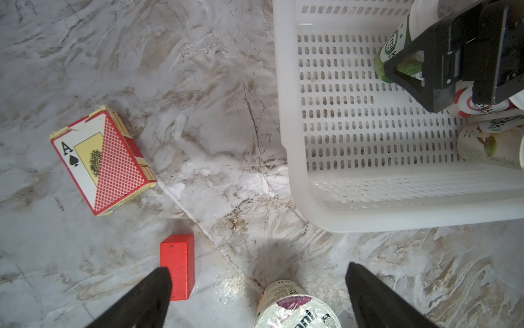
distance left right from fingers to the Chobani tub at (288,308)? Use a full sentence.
The left/right gap between the gripper fingers and the Chobani tub at (288,308) measures 27 mm to the right.
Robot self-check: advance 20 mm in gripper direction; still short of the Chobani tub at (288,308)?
Yes
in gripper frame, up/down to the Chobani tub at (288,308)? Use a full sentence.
The gripper-frame vertical offset from the gripper line to the Chobani tub at (288,308) comes out to 99 mm down.
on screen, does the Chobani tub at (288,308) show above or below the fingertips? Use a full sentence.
In the picture, the Chobani tub at (288,308) is below the fingertips.
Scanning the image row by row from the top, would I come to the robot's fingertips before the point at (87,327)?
Yes.
